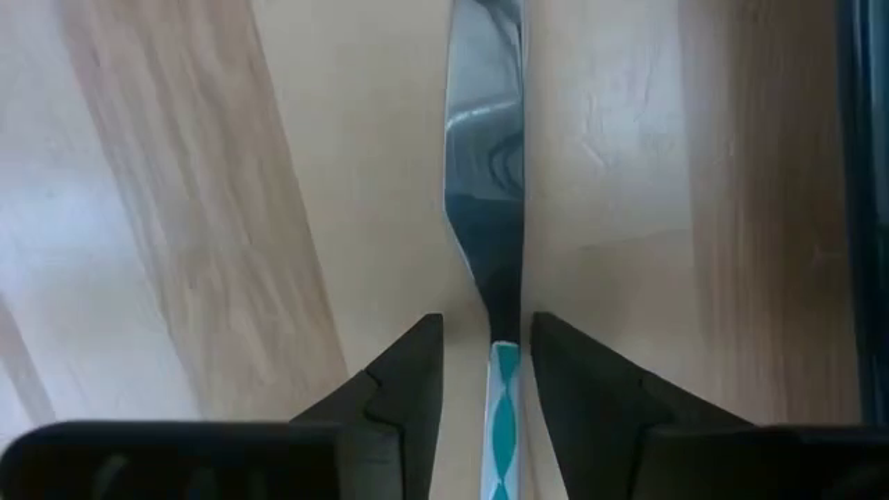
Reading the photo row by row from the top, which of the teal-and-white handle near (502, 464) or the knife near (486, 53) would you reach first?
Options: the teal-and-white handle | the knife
the knife
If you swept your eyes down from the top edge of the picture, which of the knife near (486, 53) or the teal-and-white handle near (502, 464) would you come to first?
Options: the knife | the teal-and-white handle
the knife
